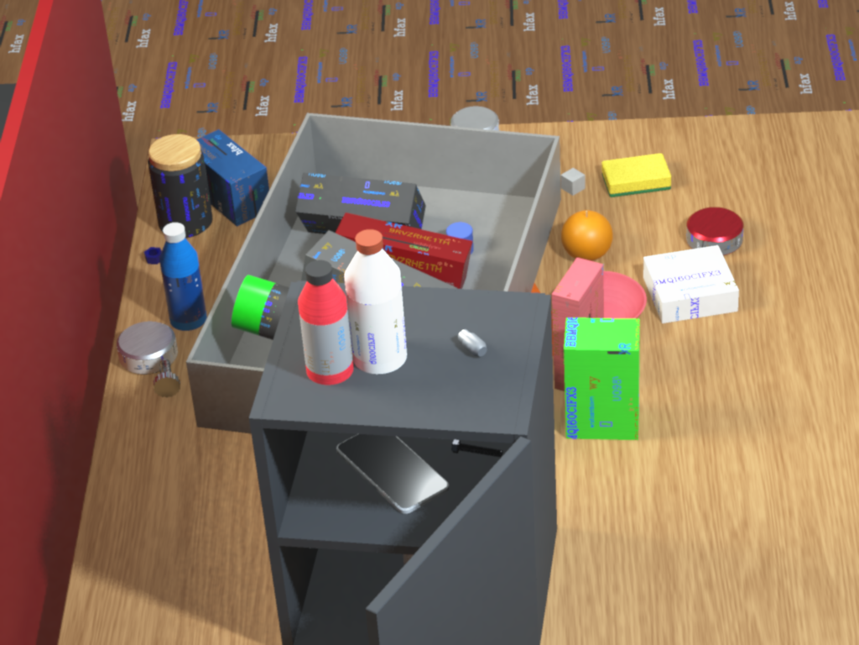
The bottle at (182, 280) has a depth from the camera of 320 cm.
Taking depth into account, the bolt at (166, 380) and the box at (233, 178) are 41 cm apart.
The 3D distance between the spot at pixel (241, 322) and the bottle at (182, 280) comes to 20 cm.
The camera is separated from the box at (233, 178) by 341 cm.
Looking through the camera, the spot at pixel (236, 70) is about 532 cm away.
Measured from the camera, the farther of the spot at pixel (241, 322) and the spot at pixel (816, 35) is the spot at pixel (816, 35).
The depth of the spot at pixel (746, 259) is 332 cm.
